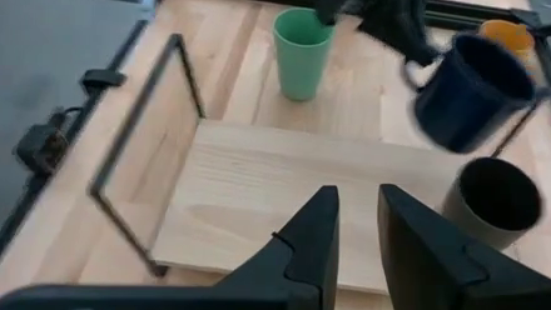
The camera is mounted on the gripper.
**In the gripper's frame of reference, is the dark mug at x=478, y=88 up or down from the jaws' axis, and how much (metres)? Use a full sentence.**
The TCP, moving up or down in the gripper's frame to center on the dark mug at x=478, y=88, needs to go 0.034 metres down.

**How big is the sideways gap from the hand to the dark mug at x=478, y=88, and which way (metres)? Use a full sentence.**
Seen from the wrist camera, the dark mug at x=478, y=88 is offset from the fingertips by 0.132 metres right.

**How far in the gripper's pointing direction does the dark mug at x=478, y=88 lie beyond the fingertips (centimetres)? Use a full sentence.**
The approach depth from the fingertips to the dark mug at x=478, y=88 is about 25.3 centimetres.

